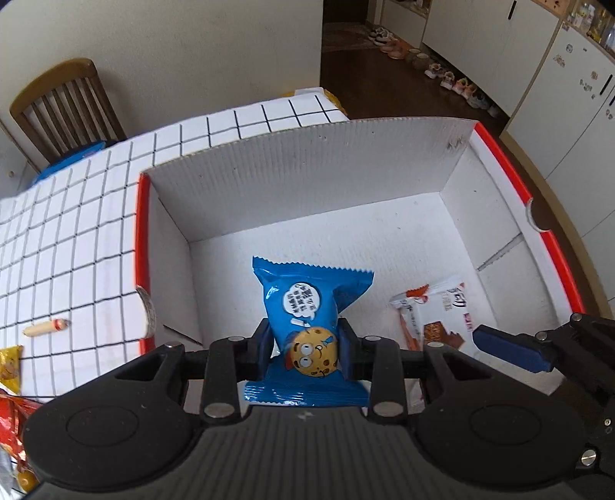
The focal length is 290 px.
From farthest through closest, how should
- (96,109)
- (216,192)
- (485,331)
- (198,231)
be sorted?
(96,109)
(198,231)
(216,192)
(485,331)

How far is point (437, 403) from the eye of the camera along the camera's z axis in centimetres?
5.9

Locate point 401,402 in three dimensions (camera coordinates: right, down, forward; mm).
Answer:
(24, 37, 63)

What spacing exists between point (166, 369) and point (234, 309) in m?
0.169

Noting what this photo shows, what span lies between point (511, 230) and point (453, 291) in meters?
0.074

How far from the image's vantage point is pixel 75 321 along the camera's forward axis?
230mm

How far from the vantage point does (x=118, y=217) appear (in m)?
0.283

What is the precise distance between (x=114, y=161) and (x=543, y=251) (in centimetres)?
49.0

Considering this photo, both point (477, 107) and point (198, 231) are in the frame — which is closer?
point (198, 231)

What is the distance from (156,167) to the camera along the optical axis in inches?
6.80

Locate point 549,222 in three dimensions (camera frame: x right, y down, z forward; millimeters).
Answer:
(1377, -193, 1176)

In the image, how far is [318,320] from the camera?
12.6cm

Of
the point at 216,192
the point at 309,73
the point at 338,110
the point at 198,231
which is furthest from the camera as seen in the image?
the point at 309,73

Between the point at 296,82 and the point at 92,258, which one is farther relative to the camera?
the point at 296,82

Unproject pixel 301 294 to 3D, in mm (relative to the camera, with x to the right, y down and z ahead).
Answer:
(-2, 18, 133)

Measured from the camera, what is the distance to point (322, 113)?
1.149ft

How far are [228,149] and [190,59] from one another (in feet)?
3.046

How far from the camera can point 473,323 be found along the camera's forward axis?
0.774ft

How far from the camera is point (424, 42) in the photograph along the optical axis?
1670 millimetres

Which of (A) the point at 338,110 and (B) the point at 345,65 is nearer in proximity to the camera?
(A) the point at 338,110

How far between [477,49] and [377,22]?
123.6cm

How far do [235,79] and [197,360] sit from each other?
1124mm

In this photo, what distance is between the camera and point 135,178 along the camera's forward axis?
0.307 m
